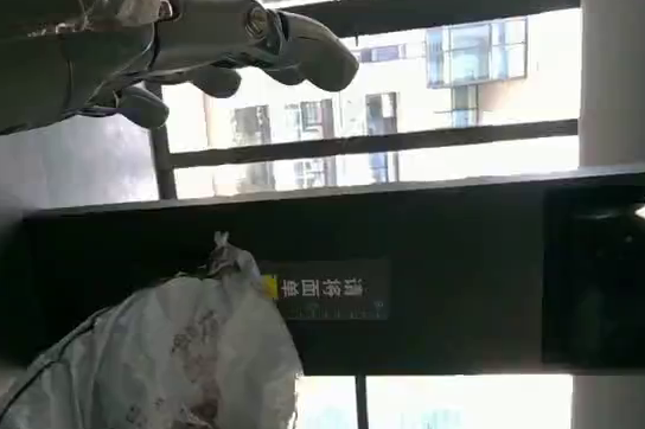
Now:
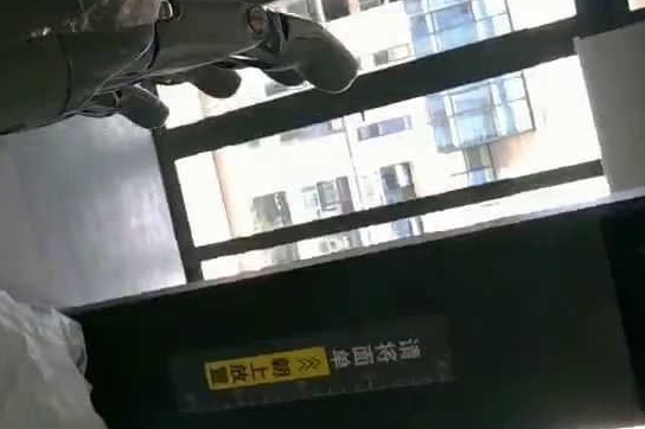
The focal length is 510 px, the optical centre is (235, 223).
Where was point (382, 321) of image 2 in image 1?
[333, 259]
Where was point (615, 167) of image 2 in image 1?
[591, 130]
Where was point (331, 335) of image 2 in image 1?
[284, 266]
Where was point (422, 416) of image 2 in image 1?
[354, 347]
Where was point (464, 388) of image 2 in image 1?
[395, 326]
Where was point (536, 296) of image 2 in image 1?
[475, 255]
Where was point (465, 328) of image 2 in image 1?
[406, 275]
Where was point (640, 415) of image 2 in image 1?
[540, 366]
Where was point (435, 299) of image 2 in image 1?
[385, 245]
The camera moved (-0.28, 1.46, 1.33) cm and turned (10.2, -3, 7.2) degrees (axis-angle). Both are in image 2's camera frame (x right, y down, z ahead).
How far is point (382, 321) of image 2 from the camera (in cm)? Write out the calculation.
Same point in image 1: (333, 259)
Lens distortion: small
With the camera's turn undone = (333, 259) rotated by (-10.2, 3, -7.2) degrees = (374, 338)
Parallax in y = 338 − 321 = 17 px
Pixels from centre = 338 − 223 = 115 px
Depth = (focal length × move down − pixels from centre × move ahead) / parallax = (510 × 1.46 − 115 × 1.33) / 17 = (744.6 − 152.95) / 17 = 591.65 / 17 = 34.8 cm
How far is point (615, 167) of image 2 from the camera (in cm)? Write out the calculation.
Same point in image 1: (591, 130)
Lens distortion: too large to triangulate
Depth by eye ≈ 188.8 cm
